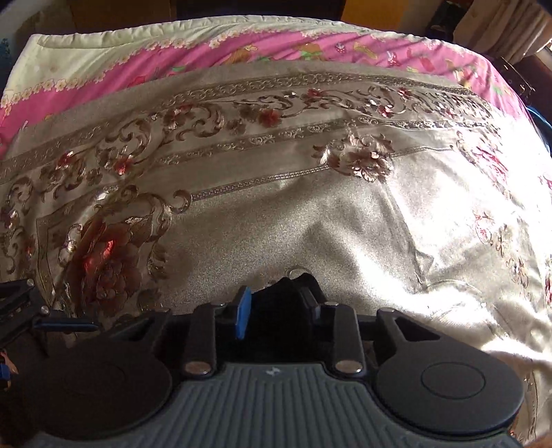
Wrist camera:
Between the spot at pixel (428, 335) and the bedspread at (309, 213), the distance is 17 cm.
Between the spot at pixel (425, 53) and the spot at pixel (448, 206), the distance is 51 cm.
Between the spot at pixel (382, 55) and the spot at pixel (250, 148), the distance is 40 cm.
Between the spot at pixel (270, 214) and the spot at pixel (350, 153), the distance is 12 cm.
